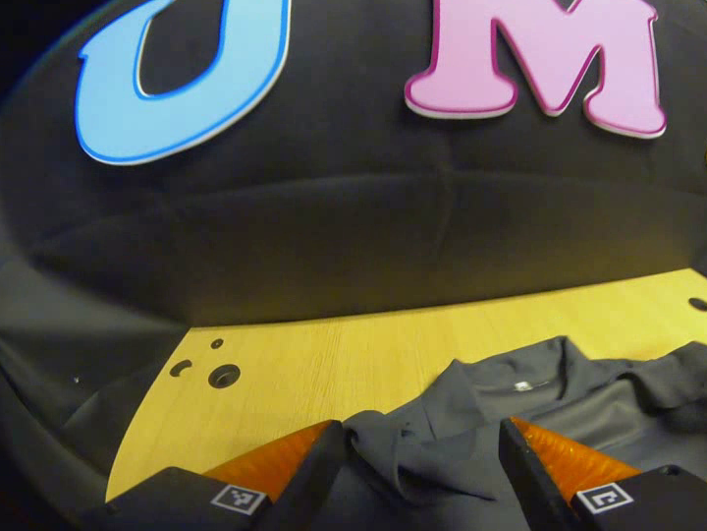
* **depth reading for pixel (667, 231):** 0.347 meters
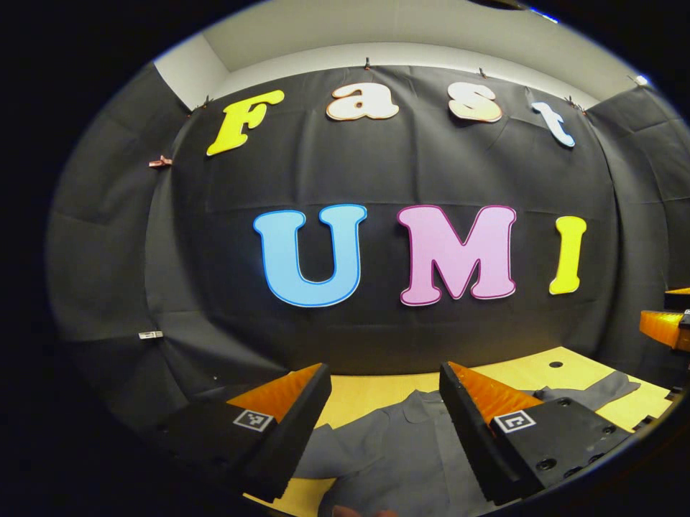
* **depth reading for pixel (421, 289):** 0.619 meters
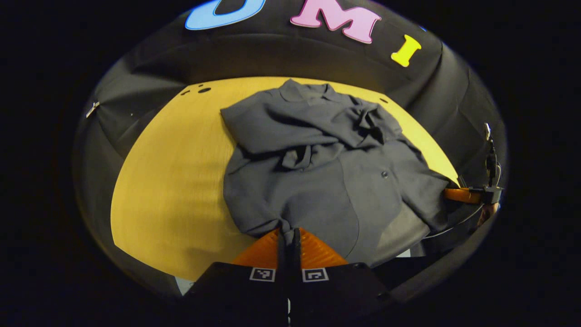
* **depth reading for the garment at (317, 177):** 0.218 meters
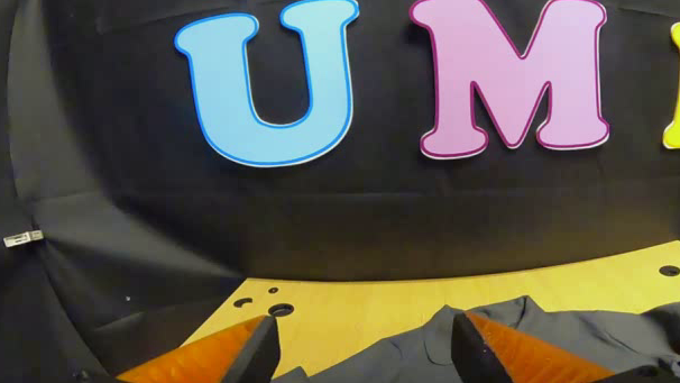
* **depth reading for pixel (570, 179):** 0.583 meters
